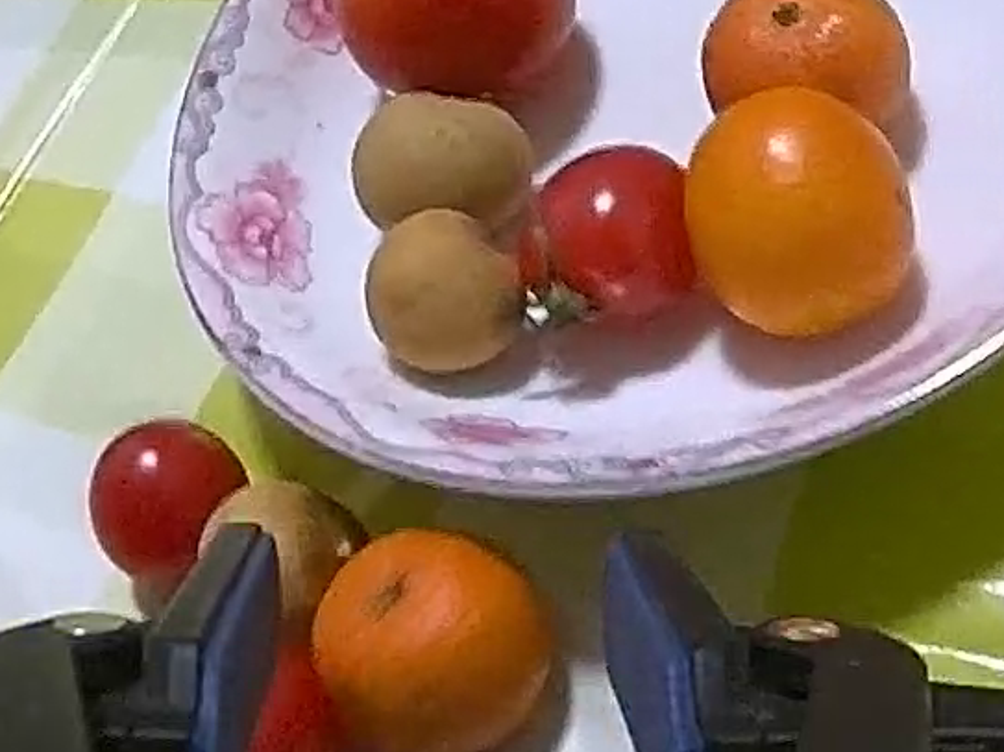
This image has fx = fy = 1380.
1. With the gripper fingers opening to 1.6 cm, is the orange @ (799,215) too wide to fit between them?
yes
2. Does the orange @ (799,215) have to shift right or left so it's in the horizontal middle of the photo?
left
